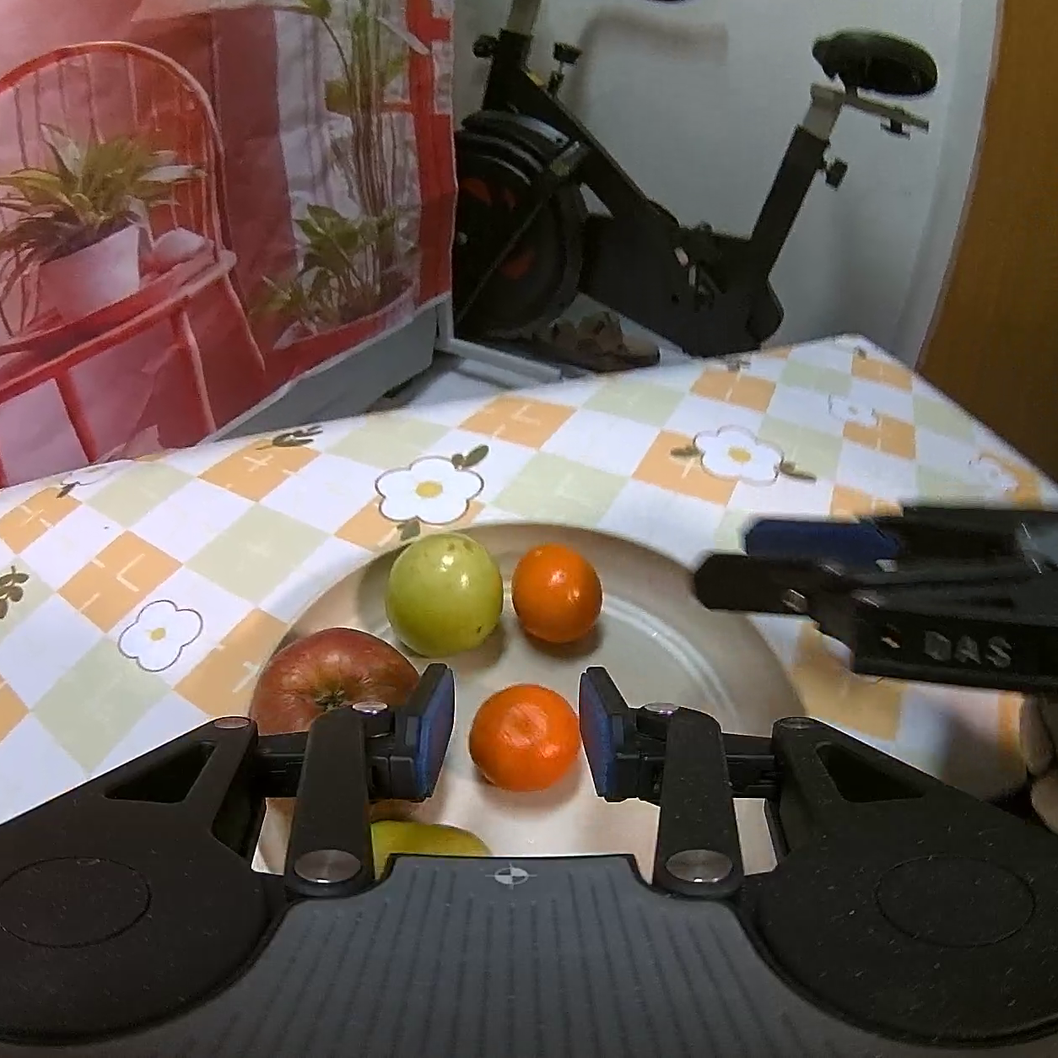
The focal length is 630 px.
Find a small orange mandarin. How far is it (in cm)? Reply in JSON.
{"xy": [556, 587], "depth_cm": 23.6}
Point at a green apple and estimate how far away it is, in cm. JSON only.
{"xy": [443, 591], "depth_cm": 22.3}
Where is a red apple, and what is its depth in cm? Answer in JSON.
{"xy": [336, 667], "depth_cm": 17.6}
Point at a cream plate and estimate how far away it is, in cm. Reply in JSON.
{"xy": [663, 648], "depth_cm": 24.7}
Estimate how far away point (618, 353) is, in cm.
136.8
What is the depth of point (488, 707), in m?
0.201
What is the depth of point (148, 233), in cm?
62.5
